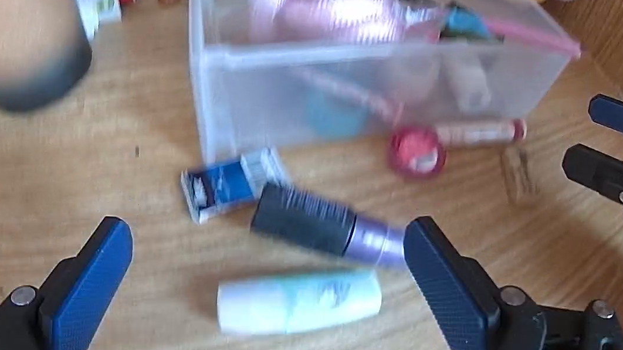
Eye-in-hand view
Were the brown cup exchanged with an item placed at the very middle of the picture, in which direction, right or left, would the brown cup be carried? Right.
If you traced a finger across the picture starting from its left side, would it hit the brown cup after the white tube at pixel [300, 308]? No.
